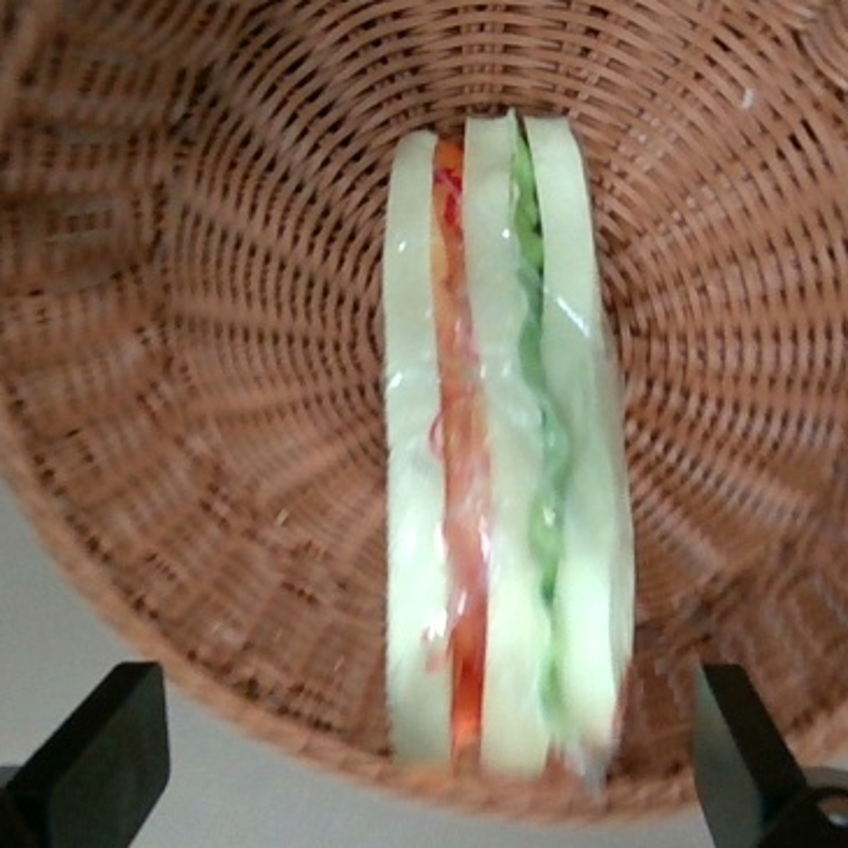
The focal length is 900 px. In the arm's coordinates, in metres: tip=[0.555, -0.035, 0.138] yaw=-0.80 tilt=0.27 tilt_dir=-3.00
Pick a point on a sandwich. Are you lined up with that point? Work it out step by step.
Sandwich: pixel (505, 458)
Going straight down, the gripper lands at: (474, 572)
Gap right in the picture: about 0.005 m
Gap up in the picture: about 0.023 m
Picture right, in the arm's axes = (cos(yaw), sin(yaw)) = (cos(-0.80), sin(-0.80)) = (0.697, -0.717)
Picture up, in the arm's axes = (-sin(yaw), cos(yaw)) = (0.717, 0.697)
Move = gap right * picture right + gap up * picture up = 0.005 * (0.697, -0.717) + 0.023 * (0.717, 0.697) = (0.020, 0.012) m
New position = tip + move = (0.555, -0.035) + (0.020, 0.012) = (0.575, -0.023) m
Distance to move = sqrt(0.020^2 + 0.012^2) = 0.023 m
Lined up (within 0.02 m)? 0.023 >= 0.02, so no
